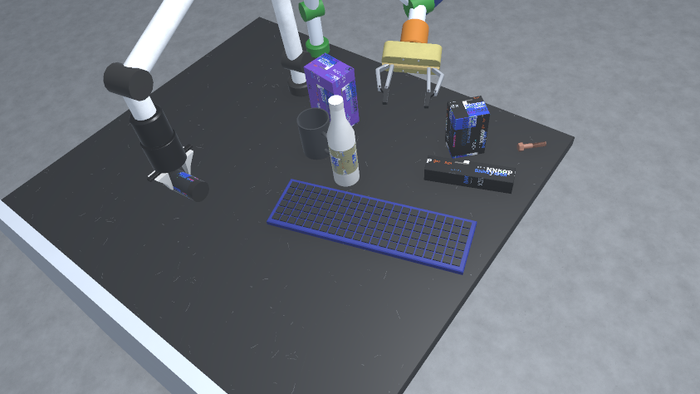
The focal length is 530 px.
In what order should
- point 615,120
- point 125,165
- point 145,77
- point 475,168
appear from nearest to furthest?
point 145,77, point 475,168, point 125,165, point 615,120

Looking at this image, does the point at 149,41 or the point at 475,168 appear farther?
the point at 475,168

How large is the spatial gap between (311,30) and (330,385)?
0.979m

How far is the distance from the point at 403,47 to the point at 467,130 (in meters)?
0.235

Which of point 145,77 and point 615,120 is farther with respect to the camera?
point 615,120

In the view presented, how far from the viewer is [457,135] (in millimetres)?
1178

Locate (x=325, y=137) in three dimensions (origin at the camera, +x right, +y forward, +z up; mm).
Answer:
(-55, 1201, 136)

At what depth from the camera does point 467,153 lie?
122.9 cm

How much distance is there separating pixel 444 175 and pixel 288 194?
0.353 meters

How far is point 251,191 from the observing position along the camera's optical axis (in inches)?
48.36

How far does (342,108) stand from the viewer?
1.059 metres

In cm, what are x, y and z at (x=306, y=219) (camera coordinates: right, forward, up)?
(-9.4, 114.1, -5.0)

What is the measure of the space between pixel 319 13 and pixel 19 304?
152.0 centimetres

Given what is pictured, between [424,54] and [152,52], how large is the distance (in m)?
0.571

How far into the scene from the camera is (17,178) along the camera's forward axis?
92.95 inches

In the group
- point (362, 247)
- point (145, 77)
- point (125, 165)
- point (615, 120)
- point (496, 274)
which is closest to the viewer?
point (145, 77)

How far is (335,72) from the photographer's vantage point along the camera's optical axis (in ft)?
3.994

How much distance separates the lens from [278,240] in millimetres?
1131

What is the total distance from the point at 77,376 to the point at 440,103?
1450 millimetres

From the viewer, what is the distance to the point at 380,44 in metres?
2.758

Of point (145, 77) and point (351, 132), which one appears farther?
point (351, 132)

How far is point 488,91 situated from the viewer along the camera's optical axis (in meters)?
2.446

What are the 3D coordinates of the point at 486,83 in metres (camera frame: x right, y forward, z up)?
(0.644, 2.481, 0.536)
